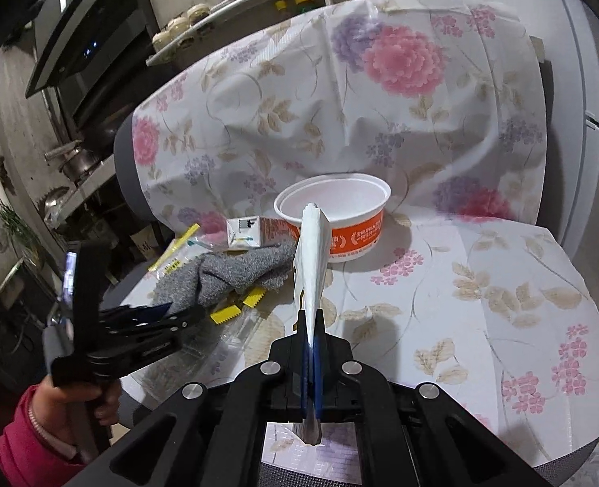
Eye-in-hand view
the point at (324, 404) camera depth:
0.063 meters
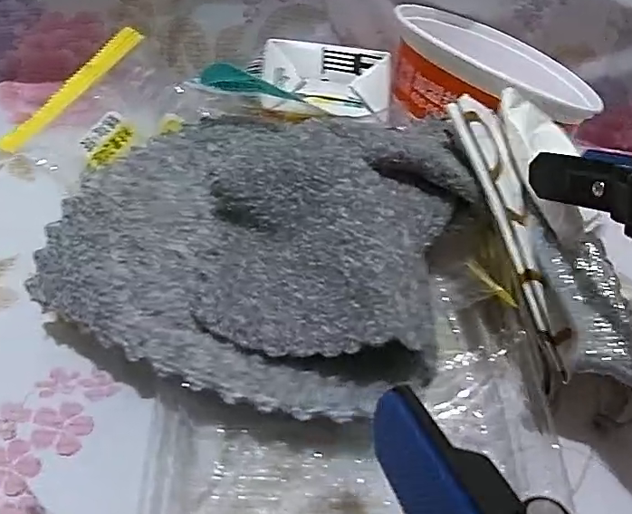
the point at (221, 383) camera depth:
0.164 meters
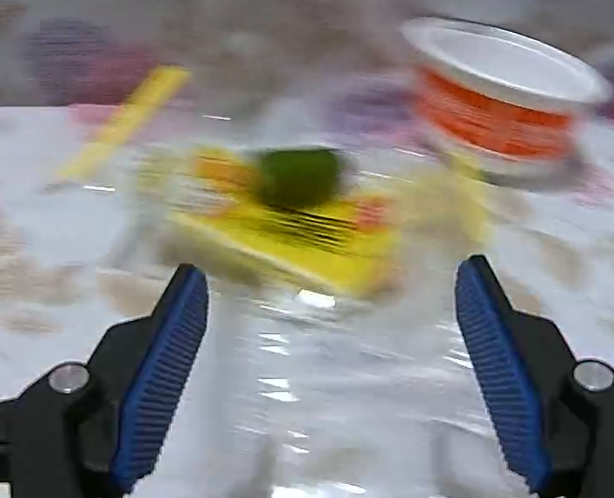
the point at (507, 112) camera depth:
0.301 meters
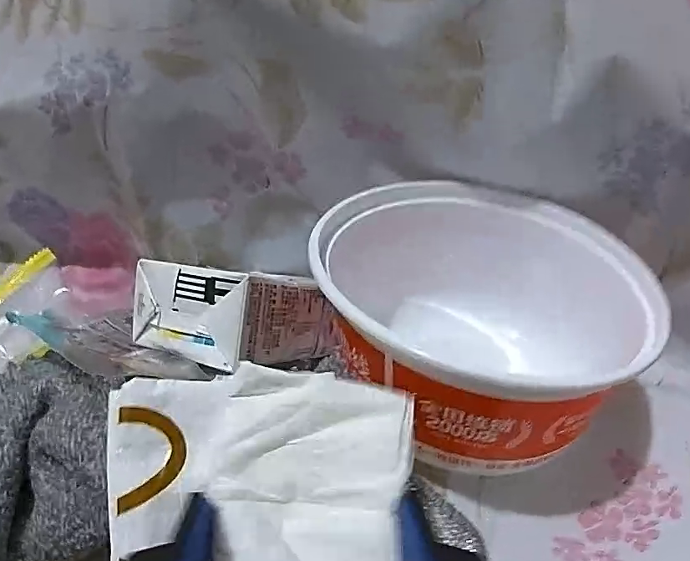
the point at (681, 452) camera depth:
0.202 meters
